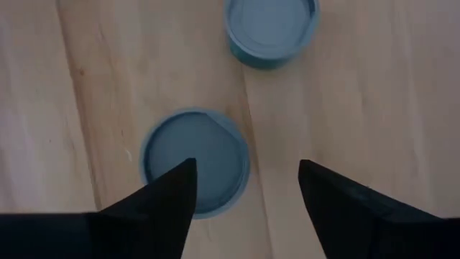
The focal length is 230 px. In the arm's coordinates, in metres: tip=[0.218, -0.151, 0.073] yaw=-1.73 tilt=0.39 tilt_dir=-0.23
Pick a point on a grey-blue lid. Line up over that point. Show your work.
Grey-blue lid: pixel (219, 160)
Where the gripper would land: (247, 166)
Error right in the picture ≈ -0.017 m
Error up in the picture ≈ 0.003 m
Picture right, in the arm's axes = (cos(yaw), sin(yaw)) = (cos(-1.73), sin(-1.73)) = (-0.159, -0.987)
Picture up, in the arm's axes = (-sin(yaw), cos(yaw)) = (0.987, -0.159)
Move = error right · picture right + error up · picture up = -0.017 · (-0.159, -0.987) + 0.003 · (0.987, -0.159) = (0.006, 0.016) m
Target = tip + move = (0.218, -0.151) + (0.006, 0.016) = (0.224, -0.135) m
Length of the move = √(0.006² + 0.016²) = 0.017 m
Lined up before moving (within 0.02 m)? 0.017 < 0.02, so yes
